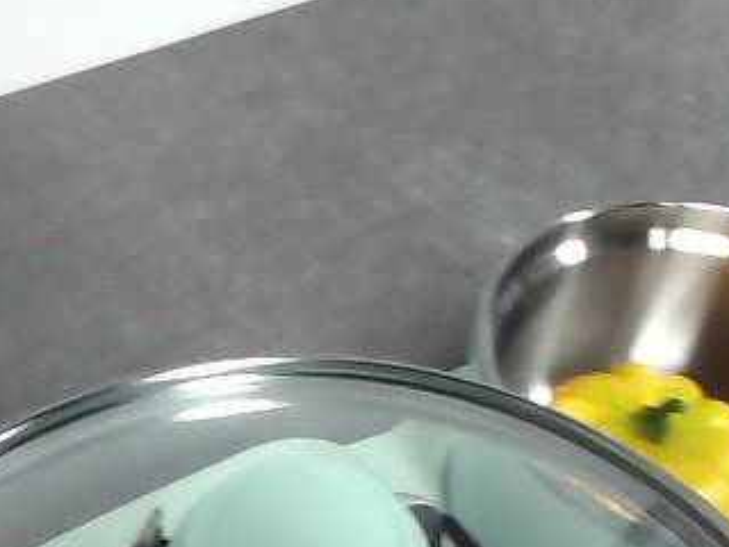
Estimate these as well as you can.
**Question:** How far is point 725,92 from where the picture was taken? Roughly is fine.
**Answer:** around 28 inches

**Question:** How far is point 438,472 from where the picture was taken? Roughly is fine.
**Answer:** around 7 inches

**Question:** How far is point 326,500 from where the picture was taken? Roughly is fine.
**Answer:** around 5 inches

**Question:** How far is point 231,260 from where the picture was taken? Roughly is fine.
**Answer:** around 22 inches

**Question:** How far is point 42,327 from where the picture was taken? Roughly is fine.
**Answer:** around 21 inches

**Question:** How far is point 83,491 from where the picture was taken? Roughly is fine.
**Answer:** around 7 inches

